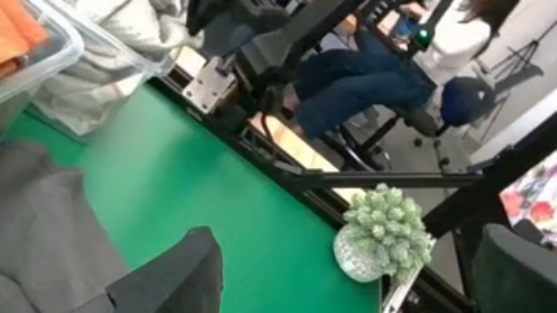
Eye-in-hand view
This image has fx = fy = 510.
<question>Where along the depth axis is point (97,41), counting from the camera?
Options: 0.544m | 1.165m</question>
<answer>0.544m</answer>
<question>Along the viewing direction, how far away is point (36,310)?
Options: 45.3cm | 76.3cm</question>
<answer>45.3cm</answer>
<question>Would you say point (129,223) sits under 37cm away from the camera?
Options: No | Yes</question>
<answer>No</answer>
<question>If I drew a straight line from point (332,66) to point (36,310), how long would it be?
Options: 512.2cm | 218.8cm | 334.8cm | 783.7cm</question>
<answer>218.8cm</answer>
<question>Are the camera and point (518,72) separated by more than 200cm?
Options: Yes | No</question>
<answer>Yes</answer>
